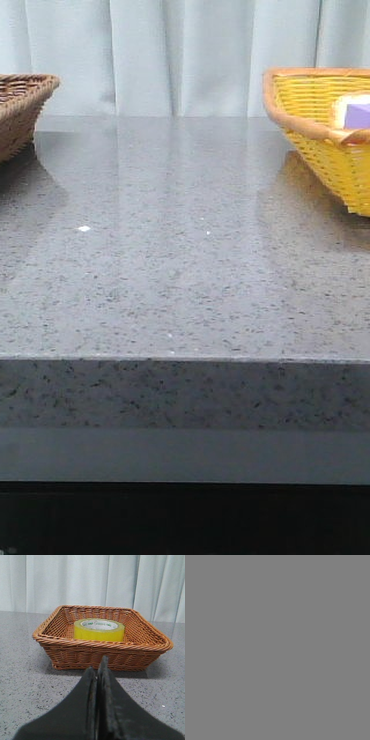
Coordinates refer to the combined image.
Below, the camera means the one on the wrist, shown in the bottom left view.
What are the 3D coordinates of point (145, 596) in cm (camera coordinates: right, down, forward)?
(21.3, -20.7, 74.7)

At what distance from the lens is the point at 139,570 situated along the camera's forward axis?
2.312ft

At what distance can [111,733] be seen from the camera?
0.06 m

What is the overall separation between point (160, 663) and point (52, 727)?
376 mm

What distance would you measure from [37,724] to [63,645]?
0.777 ft

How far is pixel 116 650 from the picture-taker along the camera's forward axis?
0.30 meters

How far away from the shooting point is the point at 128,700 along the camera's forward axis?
0.08 metres

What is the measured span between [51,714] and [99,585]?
0.72 m

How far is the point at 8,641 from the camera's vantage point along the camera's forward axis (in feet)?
1.54

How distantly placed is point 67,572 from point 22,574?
0.17m

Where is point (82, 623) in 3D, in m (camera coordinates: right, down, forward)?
(-0.023, -0.054, 0.418)

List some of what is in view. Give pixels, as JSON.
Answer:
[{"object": "brown wicker basket", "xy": [103, 653]}, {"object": "tape", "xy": [98, 629]}]

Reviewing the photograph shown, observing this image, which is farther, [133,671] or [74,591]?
[74,591]

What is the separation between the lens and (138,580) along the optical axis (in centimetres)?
71.9

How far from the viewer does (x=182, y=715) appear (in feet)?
0.83

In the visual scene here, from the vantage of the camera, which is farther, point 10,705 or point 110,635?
point 110,635

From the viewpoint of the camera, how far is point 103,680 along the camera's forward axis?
102 mm

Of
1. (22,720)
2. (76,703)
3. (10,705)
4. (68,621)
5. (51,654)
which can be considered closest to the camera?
(76,703)
